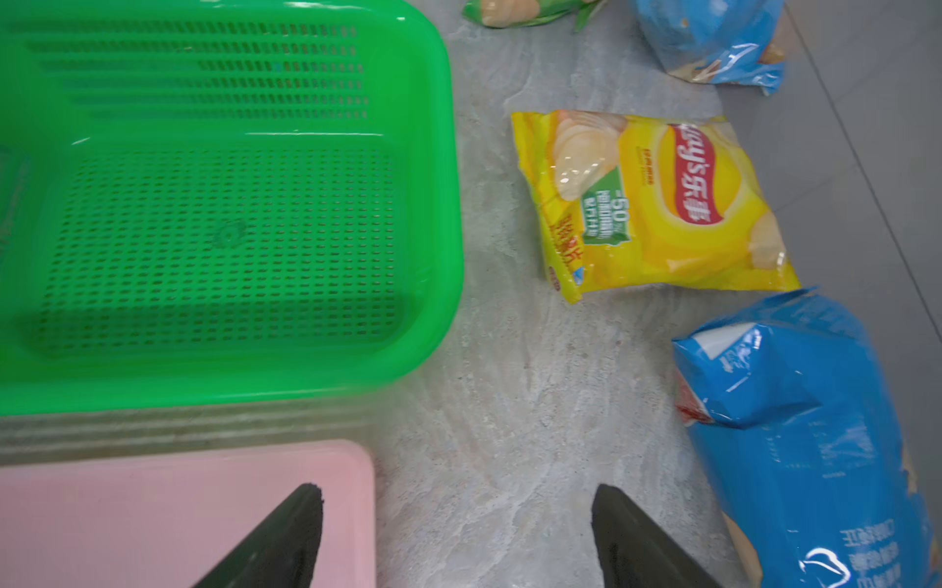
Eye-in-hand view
Q1. To center the gripper on the blue lime bag at column 708, row 37, go left or right?
A1. The answer is right.

Q2. How far must the end effector move forward until its tips are level with the blue potato chips bag at column 783, row 399? Give it in inches.
A2. That'd be 3.9 inches.

Q3. On the wrist camera, does the arm need to shift up or down to be pointed dead at the yellow chip bag at column 652, row 209?
A3. Needs to go up.

Q4. Along the gripper's pointing direction, how far is the fingertip plane from the yellow chip bag at column 652, row 209? Give it in inches.
A4. 7.5 inches forward.

Q5. Along the tool's pointing axis, how far past the tip is the blue lime bag at column 708, row 37? Give it in inches.
A5. Roughly 12.1 inches ahead of the tips.

Q6. What lateral offset do the fingertips have to make up to be aligned with the blue potato chips bag at column 783, row 399? Give it in inches.
A6. Close to 7.9 inches to the right.

